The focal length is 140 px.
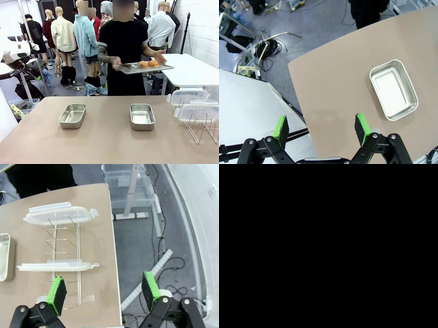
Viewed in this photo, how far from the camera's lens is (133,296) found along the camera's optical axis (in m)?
1.250

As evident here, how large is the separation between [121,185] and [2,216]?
141.2 cm

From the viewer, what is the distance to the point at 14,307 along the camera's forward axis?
0.398 metres

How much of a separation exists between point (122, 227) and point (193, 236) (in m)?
0.843

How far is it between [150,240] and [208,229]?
0.643 metres

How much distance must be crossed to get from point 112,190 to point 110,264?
136.4 cm

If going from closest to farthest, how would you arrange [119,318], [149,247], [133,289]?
[119,318] < [133,289] < [149,247]

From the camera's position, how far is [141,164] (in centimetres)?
155.5

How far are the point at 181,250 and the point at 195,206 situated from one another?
20.66 inches

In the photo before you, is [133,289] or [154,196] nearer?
[133,289]

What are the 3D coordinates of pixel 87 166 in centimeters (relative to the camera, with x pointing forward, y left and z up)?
(172.3, 31.5, 115.1)

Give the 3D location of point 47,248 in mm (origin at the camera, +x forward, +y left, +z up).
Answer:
(460, 226, -8)

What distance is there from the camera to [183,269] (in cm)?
131.1

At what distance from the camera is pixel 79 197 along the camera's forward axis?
0.514 meters

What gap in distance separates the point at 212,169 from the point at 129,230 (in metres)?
1.082

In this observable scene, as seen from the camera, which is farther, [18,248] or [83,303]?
[18,248]

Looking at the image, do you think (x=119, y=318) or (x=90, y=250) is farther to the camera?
(x=90, y=250)

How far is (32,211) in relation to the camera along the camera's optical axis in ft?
1.013

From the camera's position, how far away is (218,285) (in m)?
0.947

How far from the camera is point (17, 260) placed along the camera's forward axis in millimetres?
449

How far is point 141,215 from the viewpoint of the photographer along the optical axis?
1.466 m

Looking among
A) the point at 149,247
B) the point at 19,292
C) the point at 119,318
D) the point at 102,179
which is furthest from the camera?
the point at 102,179

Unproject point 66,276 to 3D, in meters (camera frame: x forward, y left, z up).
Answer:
(0.430, 0.143, -0.101)
